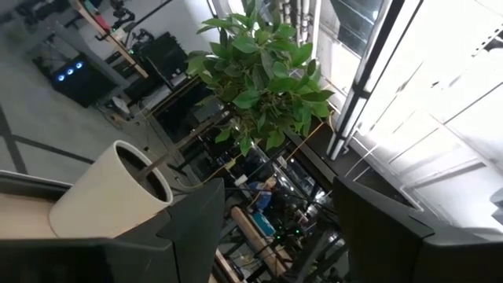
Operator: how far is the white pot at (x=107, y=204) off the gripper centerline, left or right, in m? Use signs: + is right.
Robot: -0.222
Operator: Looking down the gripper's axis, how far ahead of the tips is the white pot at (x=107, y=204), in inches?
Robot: 8.5
